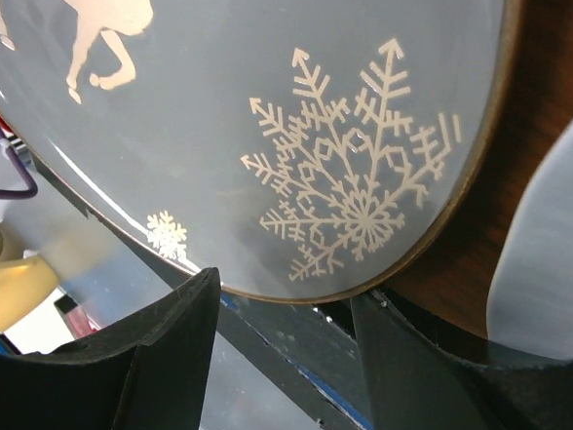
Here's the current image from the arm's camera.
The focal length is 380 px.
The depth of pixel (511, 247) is 9.3 centimeters.
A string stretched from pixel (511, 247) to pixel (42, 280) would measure 64.1 centimeters.
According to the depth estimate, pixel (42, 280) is 56.7 centimeters from the camera.
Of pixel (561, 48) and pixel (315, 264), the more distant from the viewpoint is pixel (315, 264).
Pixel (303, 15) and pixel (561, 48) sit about 5.2 centimeters from each other.
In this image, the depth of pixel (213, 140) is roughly 13.6 centimeters.
